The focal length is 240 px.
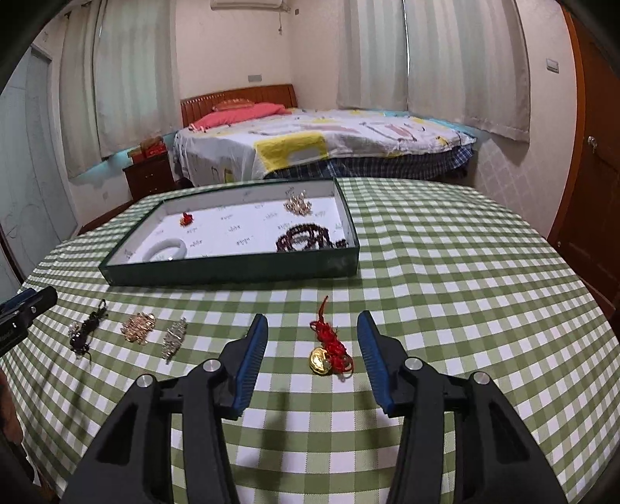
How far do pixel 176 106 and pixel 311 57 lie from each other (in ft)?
5.06

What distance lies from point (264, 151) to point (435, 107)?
139.8 cm

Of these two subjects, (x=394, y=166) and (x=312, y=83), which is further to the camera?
(x=312, y=83)

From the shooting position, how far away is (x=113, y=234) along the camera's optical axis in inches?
14.55

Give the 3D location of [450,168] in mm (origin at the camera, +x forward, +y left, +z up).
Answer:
(1133, -789, 532)

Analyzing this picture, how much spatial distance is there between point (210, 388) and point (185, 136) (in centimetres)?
205.6

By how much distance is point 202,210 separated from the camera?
0.39m

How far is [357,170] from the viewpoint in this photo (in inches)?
29.46

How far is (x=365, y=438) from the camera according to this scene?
0.11 meters

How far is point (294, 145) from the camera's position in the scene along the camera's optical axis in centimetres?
59.2

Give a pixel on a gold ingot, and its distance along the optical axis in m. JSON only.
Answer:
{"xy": [329, 349], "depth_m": 0.164}

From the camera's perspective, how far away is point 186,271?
222 millimetres

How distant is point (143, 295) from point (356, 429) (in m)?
0.26

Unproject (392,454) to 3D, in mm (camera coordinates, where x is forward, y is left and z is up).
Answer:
(102, -48, -117)

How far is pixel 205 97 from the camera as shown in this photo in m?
1.87

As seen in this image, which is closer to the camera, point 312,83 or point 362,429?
point 362,429

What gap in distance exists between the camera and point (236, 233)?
31.5 cm

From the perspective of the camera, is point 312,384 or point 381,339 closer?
point 381,339
